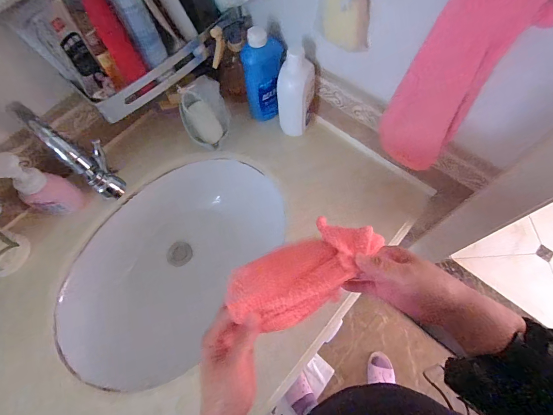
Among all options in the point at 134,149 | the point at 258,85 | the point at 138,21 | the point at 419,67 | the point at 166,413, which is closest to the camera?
the point at 419,67

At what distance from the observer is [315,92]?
0.575 metres

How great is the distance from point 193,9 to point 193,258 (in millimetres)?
505

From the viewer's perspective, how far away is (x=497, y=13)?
0.259 meters

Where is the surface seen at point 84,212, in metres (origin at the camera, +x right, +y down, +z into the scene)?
(-0.378, 0.010, 0.587)

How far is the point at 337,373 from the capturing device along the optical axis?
3.746 ft

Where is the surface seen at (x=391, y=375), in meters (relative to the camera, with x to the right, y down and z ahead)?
(0.412, 0.600, 1.062)

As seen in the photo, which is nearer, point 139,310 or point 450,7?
point 450,7

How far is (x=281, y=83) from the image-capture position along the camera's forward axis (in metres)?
0.517

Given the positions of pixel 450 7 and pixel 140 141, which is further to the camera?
pixel 140 141

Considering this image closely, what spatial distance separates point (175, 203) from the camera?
2.276 feet

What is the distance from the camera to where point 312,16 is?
1.445ft

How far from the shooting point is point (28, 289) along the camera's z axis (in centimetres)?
54.1

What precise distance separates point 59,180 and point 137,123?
0.183 metres

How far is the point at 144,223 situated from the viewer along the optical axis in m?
0.671

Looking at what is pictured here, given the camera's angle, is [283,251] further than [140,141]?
No

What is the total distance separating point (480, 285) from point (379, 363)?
21.04 inches

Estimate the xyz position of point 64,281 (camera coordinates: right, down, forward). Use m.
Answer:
(-0.399, 0.140, 0.562)

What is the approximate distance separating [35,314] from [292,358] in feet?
1.505

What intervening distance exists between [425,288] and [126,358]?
0.606m

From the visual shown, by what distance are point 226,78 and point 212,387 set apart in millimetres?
532

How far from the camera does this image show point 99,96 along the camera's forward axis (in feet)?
1.536

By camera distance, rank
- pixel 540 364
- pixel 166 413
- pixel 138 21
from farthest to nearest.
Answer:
1. pixel 166 413
2. pixel 138 21
3. pixel 540 364
